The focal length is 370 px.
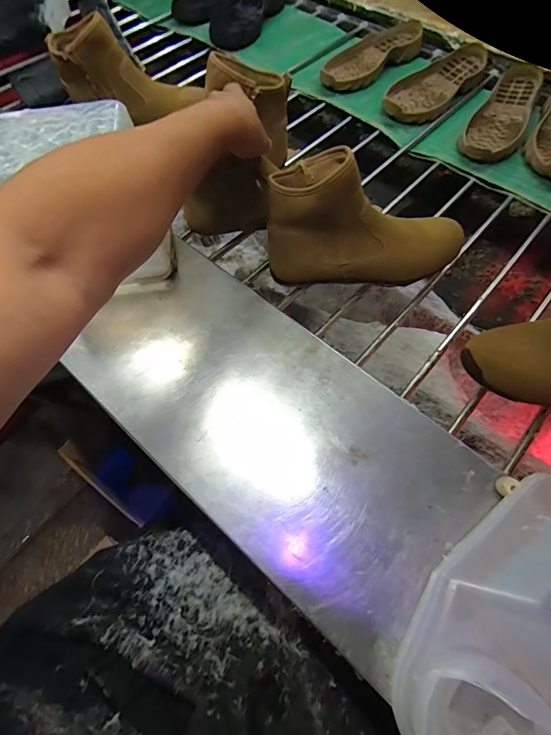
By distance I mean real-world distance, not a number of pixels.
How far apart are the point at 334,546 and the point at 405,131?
0.77m

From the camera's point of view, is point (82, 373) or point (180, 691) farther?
point (82, 373)

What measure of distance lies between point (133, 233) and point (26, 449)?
109.5 centimetres

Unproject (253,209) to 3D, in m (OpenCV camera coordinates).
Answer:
(-0.035, -0.248, 0.577)

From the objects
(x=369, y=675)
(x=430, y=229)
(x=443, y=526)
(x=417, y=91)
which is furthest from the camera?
(x=417, y=91)

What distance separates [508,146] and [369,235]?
1.347ft

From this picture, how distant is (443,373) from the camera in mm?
564

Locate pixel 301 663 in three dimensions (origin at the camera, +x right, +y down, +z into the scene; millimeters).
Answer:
(27, 300, 371)

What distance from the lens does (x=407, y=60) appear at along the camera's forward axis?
2.678 ft

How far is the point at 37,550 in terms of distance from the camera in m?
1.00

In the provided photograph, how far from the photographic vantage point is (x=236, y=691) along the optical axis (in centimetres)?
35.7

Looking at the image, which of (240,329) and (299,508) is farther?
(240,329)

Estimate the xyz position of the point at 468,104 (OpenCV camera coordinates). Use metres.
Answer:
(0.407, -0.554, 0.770)

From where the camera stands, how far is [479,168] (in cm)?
66.5

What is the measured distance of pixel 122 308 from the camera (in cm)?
49.0

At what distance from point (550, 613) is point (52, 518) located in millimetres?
1187

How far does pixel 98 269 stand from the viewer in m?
0.27

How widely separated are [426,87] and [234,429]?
2.704ft

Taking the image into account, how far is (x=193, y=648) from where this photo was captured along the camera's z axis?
37.8cm

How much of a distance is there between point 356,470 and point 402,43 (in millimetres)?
962

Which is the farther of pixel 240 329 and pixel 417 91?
pixel 417 91

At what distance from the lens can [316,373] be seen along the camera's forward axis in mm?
446

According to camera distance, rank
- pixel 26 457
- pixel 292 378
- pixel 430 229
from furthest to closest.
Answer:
pixel 26 457 > pixel 430 229 > pixel 292 378
